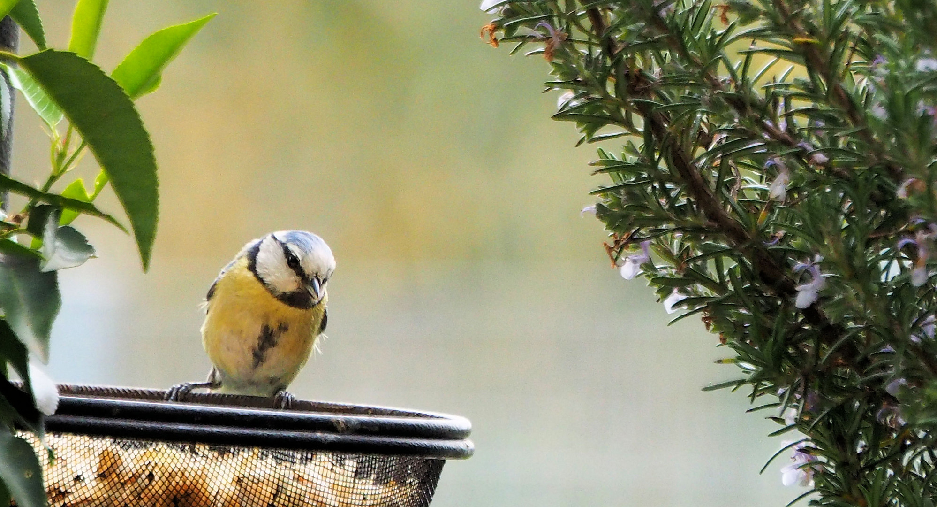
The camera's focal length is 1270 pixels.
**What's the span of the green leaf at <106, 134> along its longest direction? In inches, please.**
3.3 inches

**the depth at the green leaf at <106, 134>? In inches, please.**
18.2 inches

